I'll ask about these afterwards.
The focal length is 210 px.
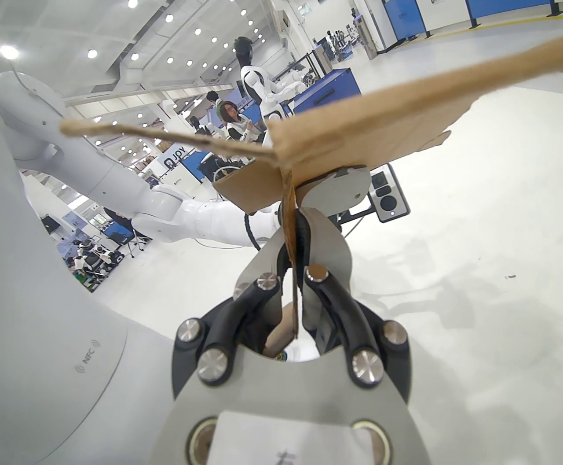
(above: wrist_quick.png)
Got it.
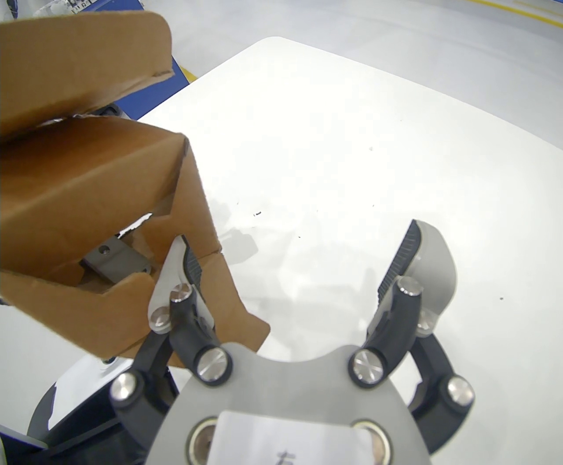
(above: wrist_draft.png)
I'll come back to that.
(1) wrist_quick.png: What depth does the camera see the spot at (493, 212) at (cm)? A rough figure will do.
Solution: 33
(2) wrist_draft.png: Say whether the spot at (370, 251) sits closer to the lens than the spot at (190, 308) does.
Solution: No.
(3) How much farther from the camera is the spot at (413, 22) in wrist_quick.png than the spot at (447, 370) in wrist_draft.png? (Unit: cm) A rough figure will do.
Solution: 427
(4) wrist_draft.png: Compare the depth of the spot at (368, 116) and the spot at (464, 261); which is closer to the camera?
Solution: spot at (464, 261)
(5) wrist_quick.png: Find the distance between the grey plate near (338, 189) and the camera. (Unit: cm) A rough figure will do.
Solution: 16
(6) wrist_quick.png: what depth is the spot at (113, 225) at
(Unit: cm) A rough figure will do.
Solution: 480
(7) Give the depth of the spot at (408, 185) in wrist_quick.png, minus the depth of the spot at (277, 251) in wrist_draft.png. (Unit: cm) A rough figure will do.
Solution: 19
